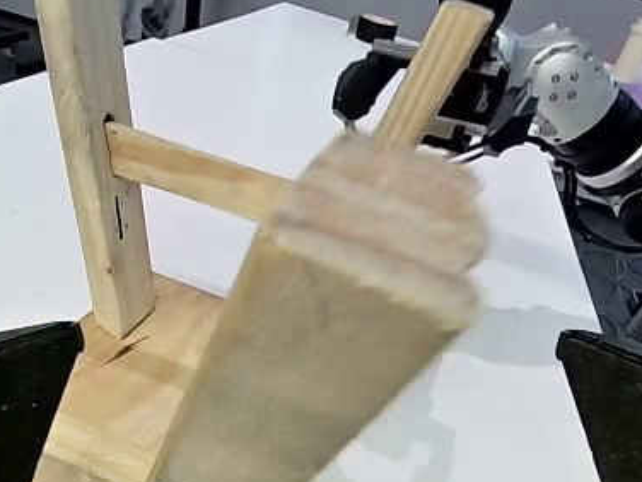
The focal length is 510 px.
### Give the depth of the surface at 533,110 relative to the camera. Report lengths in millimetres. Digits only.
324

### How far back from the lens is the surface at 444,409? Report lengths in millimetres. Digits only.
343

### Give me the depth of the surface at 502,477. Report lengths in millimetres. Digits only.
305

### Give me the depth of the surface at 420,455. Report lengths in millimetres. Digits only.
306

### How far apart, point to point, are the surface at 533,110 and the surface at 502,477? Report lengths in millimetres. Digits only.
226

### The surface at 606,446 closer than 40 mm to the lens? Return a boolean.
False

